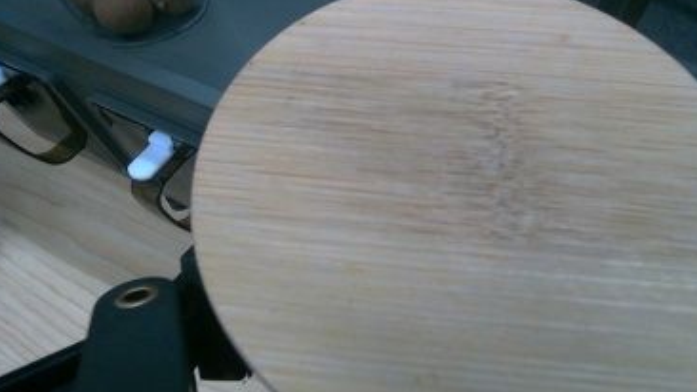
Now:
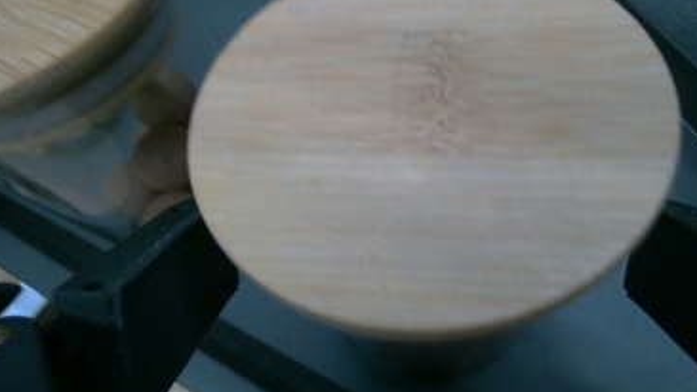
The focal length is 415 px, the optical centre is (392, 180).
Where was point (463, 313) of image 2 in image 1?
out of view
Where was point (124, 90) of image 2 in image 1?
out of view
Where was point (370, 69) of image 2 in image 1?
moved
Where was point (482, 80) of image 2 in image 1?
moved
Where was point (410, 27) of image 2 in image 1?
moved
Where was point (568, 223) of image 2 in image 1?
moved
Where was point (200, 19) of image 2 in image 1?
out of view
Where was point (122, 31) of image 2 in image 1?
out of view
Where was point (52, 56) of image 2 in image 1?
out of view
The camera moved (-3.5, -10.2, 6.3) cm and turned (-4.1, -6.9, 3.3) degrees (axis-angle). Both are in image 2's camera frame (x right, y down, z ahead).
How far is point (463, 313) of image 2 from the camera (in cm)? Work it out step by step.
Match in image 1: out of view, so can't triangulate
Estimated depth ≈ 4.3 cm
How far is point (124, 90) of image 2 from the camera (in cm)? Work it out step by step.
Match in image 1: out of view, so can't triangulate
Estimated depth ≈ 8.3 cm
